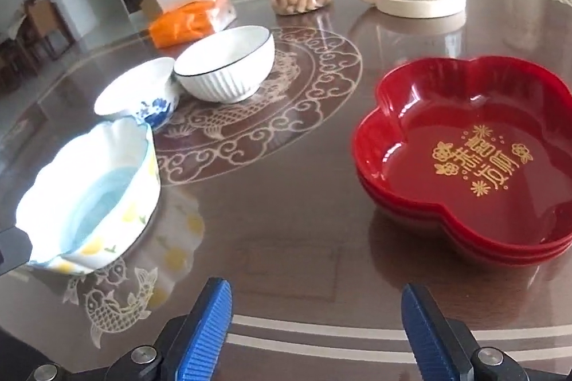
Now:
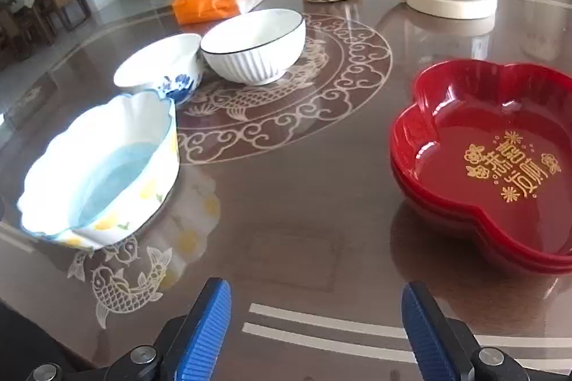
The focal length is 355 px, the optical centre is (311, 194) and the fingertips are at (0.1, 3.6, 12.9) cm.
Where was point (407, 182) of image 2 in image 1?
[371, 186]
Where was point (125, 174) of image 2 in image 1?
[110, 199]
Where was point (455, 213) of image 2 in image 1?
[420, 212]
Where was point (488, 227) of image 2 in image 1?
[452, 224]
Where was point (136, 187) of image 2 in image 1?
[118, 211]
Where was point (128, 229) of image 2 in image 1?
[116, 252]
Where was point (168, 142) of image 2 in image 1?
[146, 166]
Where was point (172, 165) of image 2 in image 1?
[152, 187]
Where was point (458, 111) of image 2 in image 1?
[424, 110]
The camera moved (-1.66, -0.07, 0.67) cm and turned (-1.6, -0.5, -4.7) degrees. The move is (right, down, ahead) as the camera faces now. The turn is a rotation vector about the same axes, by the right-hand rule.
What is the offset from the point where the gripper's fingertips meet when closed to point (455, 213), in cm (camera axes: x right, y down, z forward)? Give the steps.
Match in image 1: (420, 212)
Lens distortion: too large to triangulate
Depth ≈ 16.9 cm
Right of the camera ≈ 7.3 cm
Down from the camera ≈ 1.0 cm
From the fingertips = (right, down, depth) − fingertips = (7.3, 1.0, 16.9) − (0.1, 3.6, 12.9) = (7.2, -2.6, 4.0) cm
If I closed now, would that point be between the fingertips? no
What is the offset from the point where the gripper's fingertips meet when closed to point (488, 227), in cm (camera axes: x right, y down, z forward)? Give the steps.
Match in image 1: (452, 224)
Lens distortion: too large to triangulate
Depth ≈ 15.7 cm
Right of the camera ≈ 8.6 cm
Down from the camera ≈ 1.6 cm
From the fingertips = (right, down, depth) − fingertips = (8.6, 1.6, 15.7) − (0.1, 3.6, 12.9) = (8.5, -2.0, 2.8) cm
If I closed now, would that point be between the fingertips? no
